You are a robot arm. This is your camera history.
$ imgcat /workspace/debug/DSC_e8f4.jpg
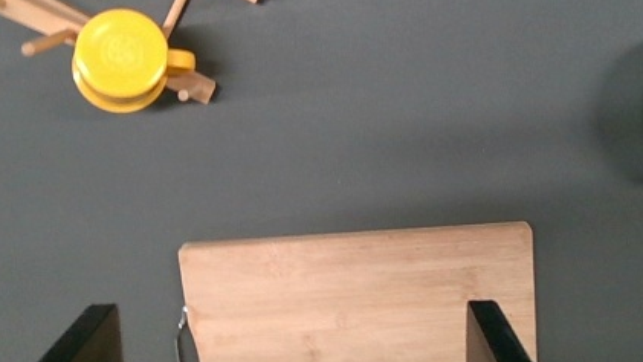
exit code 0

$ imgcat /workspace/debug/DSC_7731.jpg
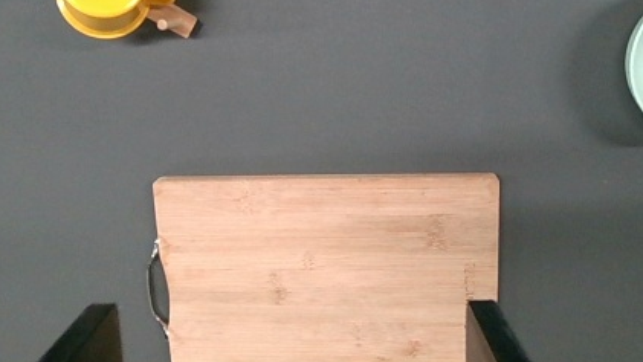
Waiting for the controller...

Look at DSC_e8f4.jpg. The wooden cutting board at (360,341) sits 43 cm from the gripper's fingertips.
